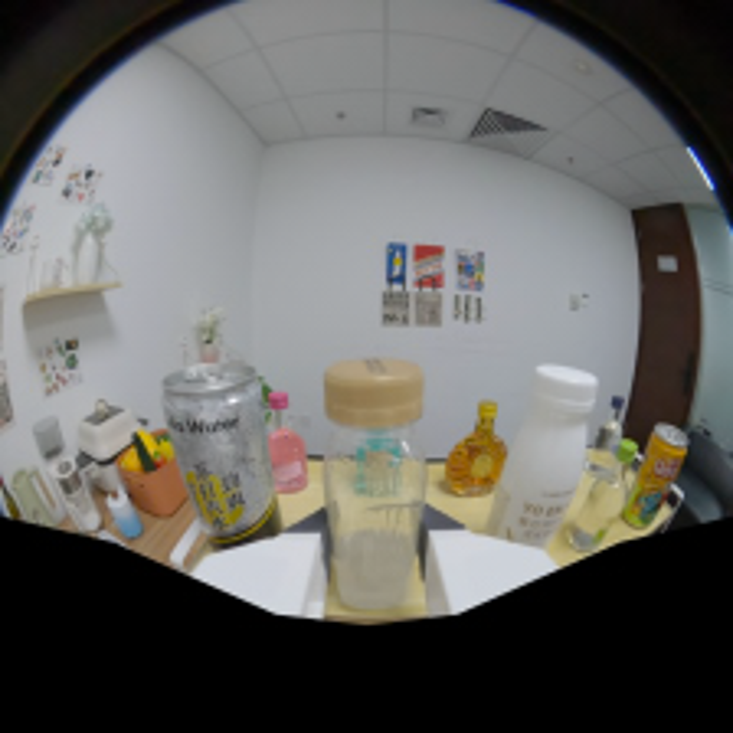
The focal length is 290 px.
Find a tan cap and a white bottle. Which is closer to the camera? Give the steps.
Tan cap: pixel (364, 394), depth ≈ 9.1 cm
White bottle: pixel (544, 463), depth ≈ 12.1 cm
Comparison: 9.1 < 12.1
Closer to the camera: tan cap
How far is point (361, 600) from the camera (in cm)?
11.3
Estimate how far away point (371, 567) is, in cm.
10.4
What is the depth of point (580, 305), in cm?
180.7
